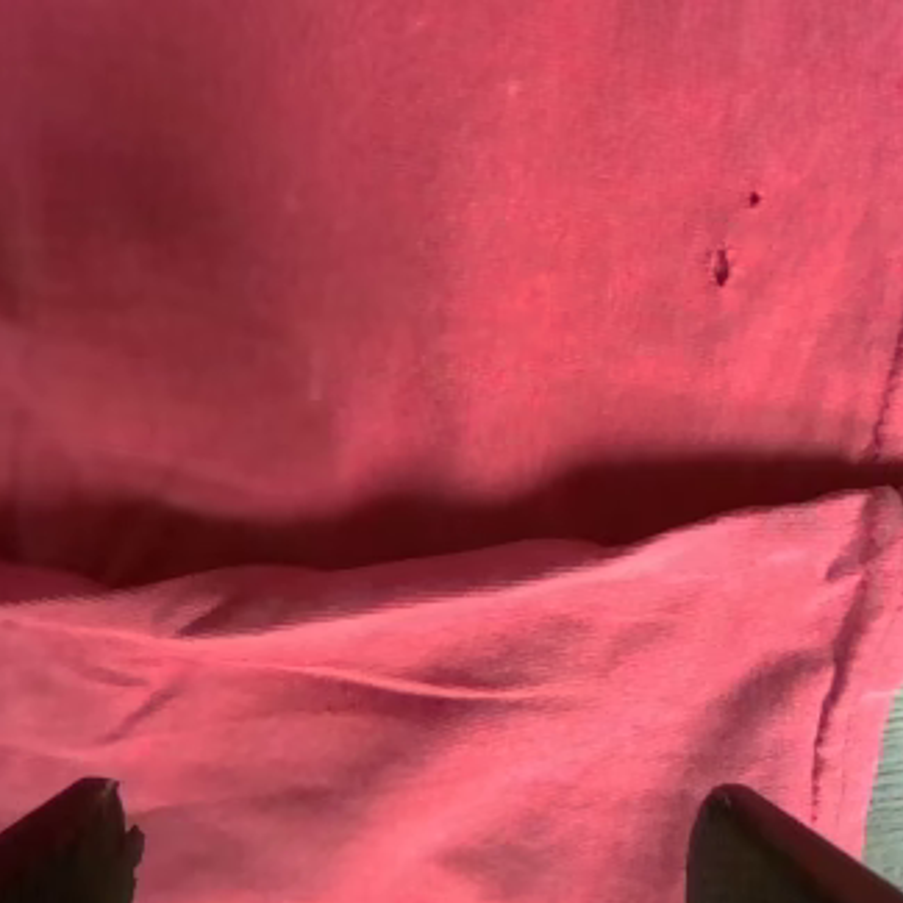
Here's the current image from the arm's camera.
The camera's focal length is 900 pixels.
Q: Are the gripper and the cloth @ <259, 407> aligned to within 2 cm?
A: No
